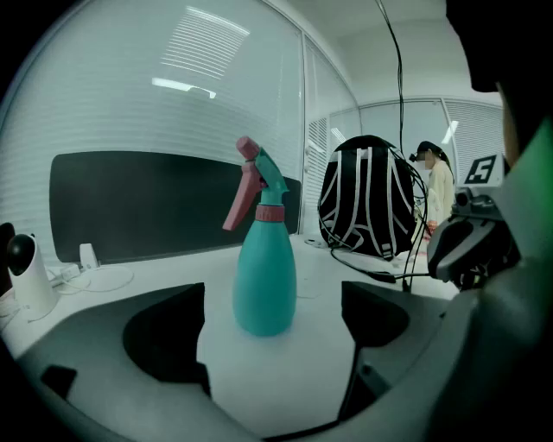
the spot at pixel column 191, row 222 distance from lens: 11.8 inches.
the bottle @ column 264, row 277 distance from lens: 4.3 inches.
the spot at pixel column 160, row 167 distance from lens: 8.9 inches.
